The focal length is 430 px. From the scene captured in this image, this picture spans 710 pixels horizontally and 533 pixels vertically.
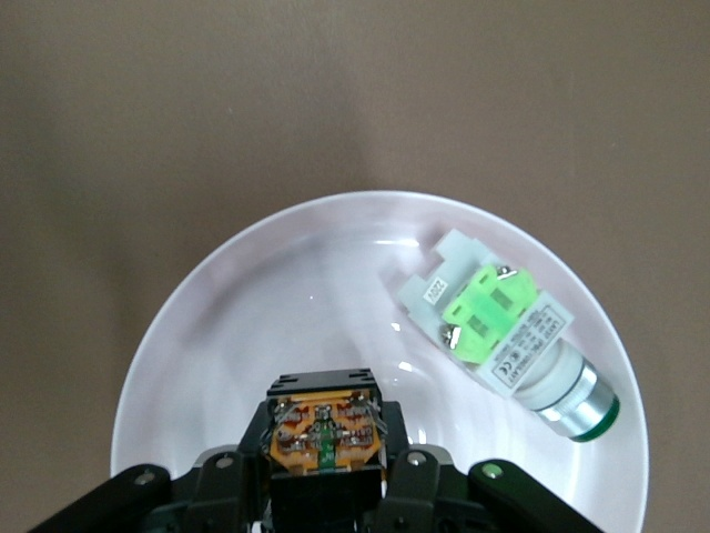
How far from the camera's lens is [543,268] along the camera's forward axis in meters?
0.154

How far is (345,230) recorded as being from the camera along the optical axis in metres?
0.159

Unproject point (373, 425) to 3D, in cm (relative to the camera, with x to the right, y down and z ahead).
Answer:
(0.5, 4.7, 12.8)

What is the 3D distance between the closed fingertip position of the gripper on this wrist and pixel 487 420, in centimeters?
6.1

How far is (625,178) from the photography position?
176 millimetres

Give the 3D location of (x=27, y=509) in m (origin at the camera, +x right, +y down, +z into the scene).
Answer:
(-0.122, 0.089, 0.157)

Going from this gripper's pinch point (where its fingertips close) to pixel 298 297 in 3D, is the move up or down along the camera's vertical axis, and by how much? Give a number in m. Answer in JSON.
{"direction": "up", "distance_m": 0.049}

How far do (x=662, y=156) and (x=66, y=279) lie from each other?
0.802ft

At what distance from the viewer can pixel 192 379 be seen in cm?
15.7

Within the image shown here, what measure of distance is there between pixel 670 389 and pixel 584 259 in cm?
6.3

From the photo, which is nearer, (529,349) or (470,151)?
(529,349)

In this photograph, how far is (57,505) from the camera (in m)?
0.158

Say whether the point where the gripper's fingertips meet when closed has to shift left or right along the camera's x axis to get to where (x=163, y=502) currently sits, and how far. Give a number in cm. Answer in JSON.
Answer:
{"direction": "left", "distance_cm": 3.8}

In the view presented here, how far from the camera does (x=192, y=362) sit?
157 mm

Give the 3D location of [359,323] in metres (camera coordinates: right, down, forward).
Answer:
(0.001, 0.021, 0.164)

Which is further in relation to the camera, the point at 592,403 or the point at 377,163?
the point at 377,163

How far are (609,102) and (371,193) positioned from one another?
11.1 centimetres

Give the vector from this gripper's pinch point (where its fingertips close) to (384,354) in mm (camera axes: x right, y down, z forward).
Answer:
(21, -27, 0)

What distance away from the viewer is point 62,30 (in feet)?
0.549

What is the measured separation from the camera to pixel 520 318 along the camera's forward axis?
142 mm

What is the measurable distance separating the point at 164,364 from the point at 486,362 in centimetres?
11.2

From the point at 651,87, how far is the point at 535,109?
0.052 meters

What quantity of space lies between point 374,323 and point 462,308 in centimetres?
3.7

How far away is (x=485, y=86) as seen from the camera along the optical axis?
175 mm

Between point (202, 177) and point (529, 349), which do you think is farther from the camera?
point (202, 177)
